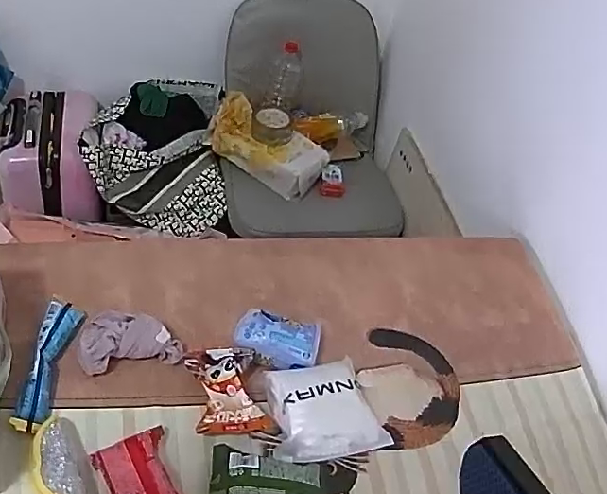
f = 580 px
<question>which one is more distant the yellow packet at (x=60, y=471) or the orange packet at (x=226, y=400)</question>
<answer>the orange packet</answer>
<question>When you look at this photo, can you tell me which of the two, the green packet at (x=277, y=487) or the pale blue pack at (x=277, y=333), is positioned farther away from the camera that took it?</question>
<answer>the pale blue pack</answer>
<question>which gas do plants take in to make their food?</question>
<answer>carbon dioxide</answer>
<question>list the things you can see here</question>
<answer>colourful packets, a crumpled cloth, a grey chair, a clear bottle, a patterned bag and a pink suitcase.</answer>
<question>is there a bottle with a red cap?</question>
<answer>yes, on the chair</answer>
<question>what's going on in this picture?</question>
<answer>several colourful packets and a crumpled cloth are spread over a bed-like surface with a brown and striped cover, with a cluttered grey chair and a pink suitcase behind it.</answer>
